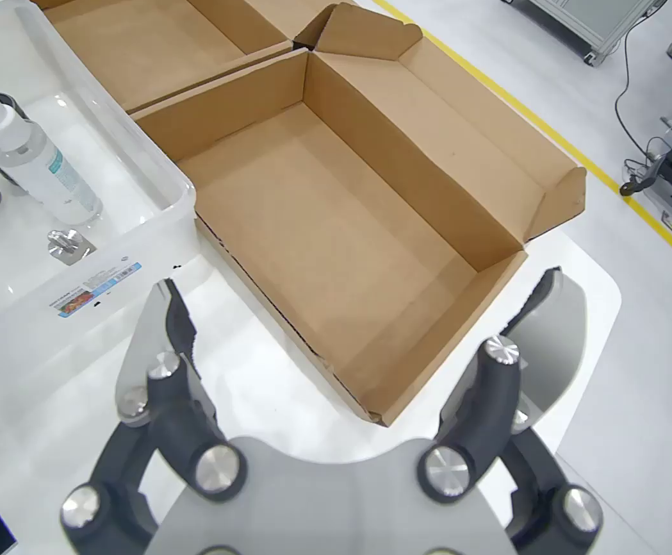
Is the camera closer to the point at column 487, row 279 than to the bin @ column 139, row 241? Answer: nope
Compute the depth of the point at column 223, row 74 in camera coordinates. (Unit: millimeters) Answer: Looks like 299 millimeters.
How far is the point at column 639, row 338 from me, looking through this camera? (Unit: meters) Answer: About 1.213 meters.
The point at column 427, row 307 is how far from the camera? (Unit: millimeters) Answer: Approximately 322 millimeters.
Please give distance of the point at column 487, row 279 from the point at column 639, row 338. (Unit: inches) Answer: 58.6 inches
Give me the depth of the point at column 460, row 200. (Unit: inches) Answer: I'd estimate 12.3 inches.
